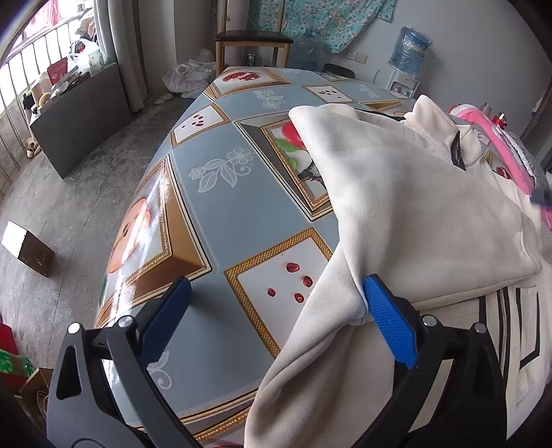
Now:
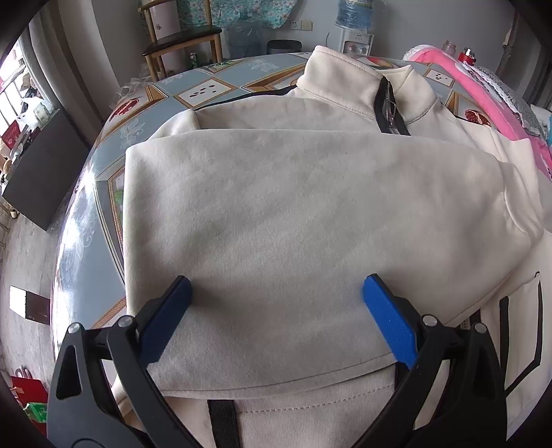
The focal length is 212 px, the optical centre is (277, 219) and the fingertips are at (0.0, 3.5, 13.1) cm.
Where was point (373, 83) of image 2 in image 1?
[452, 133]
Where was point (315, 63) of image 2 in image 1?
[422, 108]
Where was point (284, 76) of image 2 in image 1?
[387, 106]
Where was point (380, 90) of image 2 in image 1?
[455, 139]
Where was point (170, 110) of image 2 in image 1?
[306, 97]
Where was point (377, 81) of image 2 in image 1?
[455, 132]
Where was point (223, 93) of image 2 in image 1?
[347, 101]
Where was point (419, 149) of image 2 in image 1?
[478, 187]
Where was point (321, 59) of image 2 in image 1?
[426, 106]
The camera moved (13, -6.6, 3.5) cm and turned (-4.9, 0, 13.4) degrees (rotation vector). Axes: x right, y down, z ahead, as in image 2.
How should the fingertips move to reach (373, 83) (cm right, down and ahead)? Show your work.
In image 1: (452, 133)
Lens distortion: too large to triangulate
Depth by eye: about 17.1 cm
Right of the camera: about 10.1 cm
Down from the camera: about -14.2 cm
From the fingertips = (right, down, depth) - fingertips = (10.1, -14.2, 17.1) - (0.0, 3.5, 13.1) = (10.1, -17.7, 4.0) cm
Would the fingertips close on that exact spot? no
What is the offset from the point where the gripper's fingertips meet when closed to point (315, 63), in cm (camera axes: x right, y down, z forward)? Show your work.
In image 1: (422, 108)
Lens distortion: too large to triangulate
Depth by eye: about 17.8 cm
Right of the camera: about 4.1 cm
Down from the camera: about -16.5 cm
From the fingertips = (right, down, depth) - fingertips = (4.1, -16.5, 17.8) - (0.0, 3.5, 13.1) = (4.1, -20.0, 4.7) cm
Would the fingertips close on that exact spot? no
